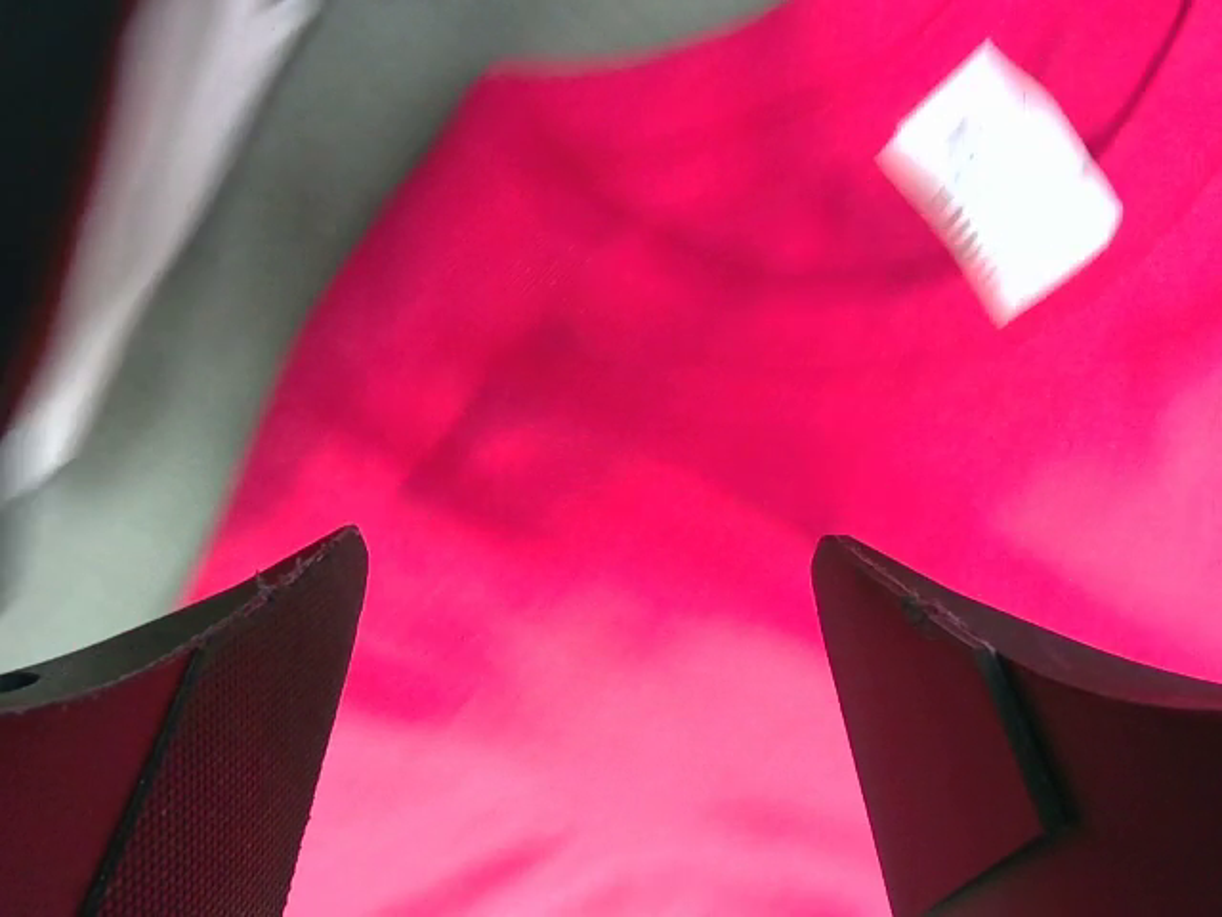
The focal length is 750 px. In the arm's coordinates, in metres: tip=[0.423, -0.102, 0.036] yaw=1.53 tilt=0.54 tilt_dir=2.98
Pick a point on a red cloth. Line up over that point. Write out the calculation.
Red cloth: pixel (646, 342)
Going straight down, the gripper lands at: (590, 515)
Offset right in the image ≈ 0.011 m
Offset up in the image ≈ 0.038 m
Image right, in the arm's axes = (cos(yaw), sin(yaw)) = (cos(1.53), sin(1.53)) = (0.041, 0.999)
Image up, in the arm's axes = (-sin(yaw), cos(yaw)) = (-0.999, 0.041)
Move = offset right · image right + offset up · image up = 0.011 · (0.041, 0.999) + 0.038 · (-0.999, 0.041) = (-0.038, 0.013) m
Target = tip + move = (0.423, -0.102) + (-0.038, 0.013) = (0.385, -0.089) m
Length of the move = √((-0.038)² + 0.013²) = 0.040 m
Lined up before moving (within 0.02 m)? 0.040 ≥ 0.02, so no
